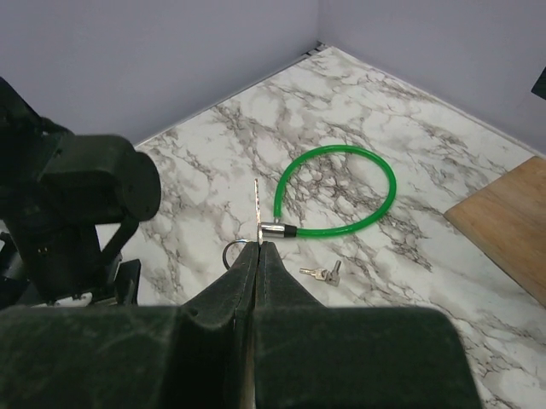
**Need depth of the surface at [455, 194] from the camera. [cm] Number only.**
55.8

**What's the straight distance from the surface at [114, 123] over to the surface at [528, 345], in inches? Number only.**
30.6

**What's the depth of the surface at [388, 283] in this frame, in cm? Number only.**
47.8

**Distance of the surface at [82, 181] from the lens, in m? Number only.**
0.229

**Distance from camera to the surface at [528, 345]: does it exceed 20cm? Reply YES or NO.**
YES

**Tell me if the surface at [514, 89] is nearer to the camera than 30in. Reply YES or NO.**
YES

